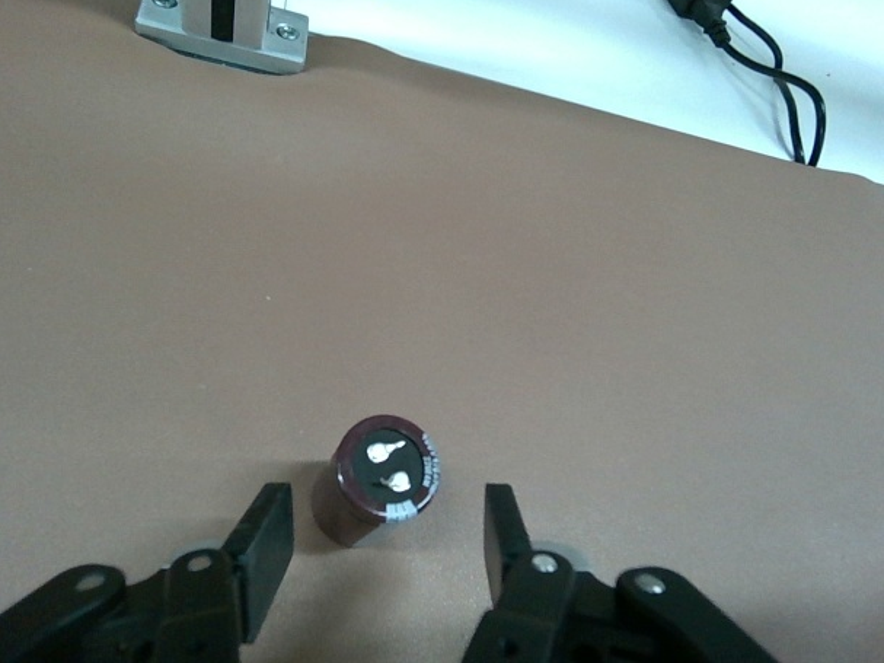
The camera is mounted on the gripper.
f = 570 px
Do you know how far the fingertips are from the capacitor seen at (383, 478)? The capacitor seen at (383, 478) is 0.022 m away.
